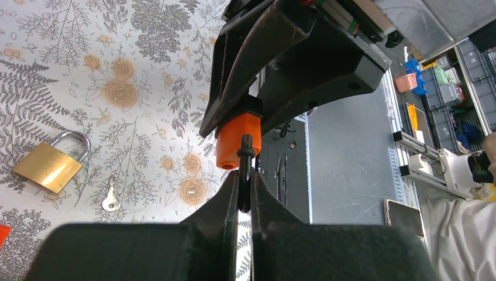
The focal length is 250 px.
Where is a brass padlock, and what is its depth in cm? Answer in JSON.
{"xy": [47, 166], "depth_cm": 26.7}
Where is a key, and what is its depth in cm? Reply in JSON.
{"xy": [110, 204], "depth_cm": 30.4}
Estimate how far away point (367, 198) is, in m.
0.598
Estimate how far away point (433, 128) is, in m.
3.299
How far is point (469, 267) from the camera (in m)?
0.776
